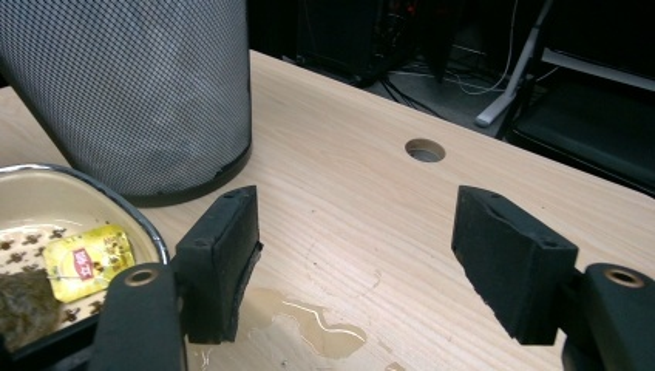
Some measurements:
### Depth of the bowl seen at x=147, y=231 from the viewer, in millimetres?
Roughly 145mm.

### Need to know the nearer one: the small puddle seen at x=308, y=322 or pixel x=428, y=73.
It looks like the small puddle seen at x=308, y=322 is nearer.

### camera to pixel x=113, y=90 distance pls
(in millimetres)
I'd say 251mm.

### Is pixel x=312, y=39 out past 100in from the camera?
no

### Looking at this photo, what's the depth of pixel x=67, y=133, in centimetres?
Close to 27.8cm.

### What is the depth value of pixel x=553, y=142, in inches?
About 33.0in.

